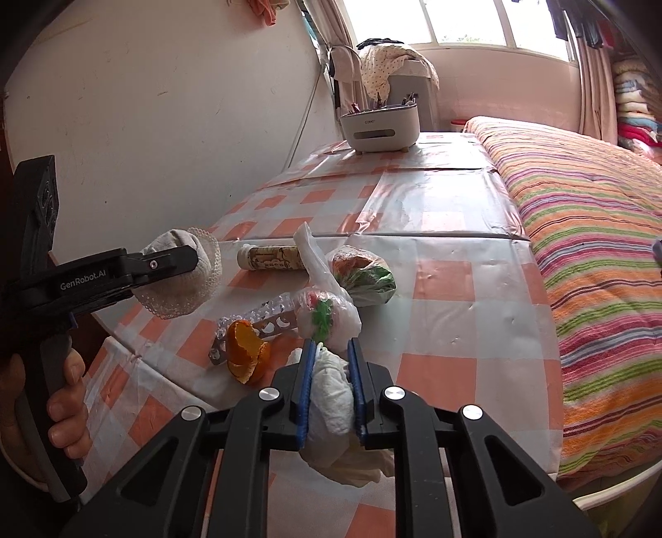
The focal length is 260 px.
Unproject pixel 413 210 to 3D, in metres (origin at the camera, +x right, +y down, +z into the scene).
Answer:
(0.114, -0.099, 0.332)

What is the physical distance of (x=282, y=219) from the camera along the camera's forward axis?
42.0 cm

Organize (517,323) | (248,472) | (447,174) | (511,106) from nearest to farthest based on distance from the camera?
(248,472), (517,323), (447,174), (511,106)

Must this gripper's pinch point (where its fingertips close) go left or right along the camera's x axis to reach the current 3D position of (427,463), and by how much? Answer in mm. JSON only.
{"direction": "right", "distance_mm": 22}

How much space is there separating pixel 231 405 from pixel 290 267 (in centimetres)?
16.2

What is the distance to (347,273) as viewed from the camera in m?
0.198

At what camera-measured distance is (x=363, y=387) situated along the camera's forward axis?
0.081 metres

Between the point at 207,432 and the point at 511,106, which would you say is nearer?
the point at 207,432

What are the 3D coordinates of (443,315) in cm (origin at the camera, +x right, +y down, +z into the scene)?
(9.2, 2.7, 19.3)

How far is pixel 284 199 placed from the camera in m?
0.498

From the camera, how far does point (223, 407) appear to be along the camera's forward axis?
0.579 ft

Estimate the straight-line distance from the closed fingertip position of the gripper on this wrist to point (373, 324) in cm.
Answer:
8.4

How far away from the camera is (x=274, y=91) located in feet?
2.772

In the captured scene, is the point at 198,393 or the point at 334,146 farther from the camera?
the point at 334,146

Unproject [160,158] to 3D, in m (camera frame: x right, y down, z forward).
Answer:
(-0.462, -0.334, 0.515)

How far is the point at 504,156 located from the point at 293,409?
712 millimetres

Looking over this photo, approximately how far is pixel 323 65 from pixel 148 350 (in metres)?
1.629

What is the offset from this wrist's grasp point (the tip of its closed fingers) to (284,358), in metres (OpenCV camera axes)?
(-0.039, 0.027, 0.073)

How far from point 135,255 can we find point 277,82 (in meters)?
1.141

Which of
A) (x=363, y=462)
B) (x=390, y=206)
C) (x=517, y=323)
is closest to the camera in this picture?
(x=363, y=462)

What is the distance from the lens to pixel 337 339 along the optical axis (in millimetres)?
159

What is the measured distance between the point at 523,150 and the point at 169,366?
841 mm

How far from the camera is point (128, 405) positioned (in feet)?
0.621

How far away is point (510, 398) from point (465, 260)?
0.490ft

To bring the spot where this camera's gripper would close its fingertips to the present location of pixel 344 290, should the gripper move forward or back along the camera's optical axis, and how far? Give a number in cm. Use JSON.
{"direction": "forward", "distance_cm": 5.6}

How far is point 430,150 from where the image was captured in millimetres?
546
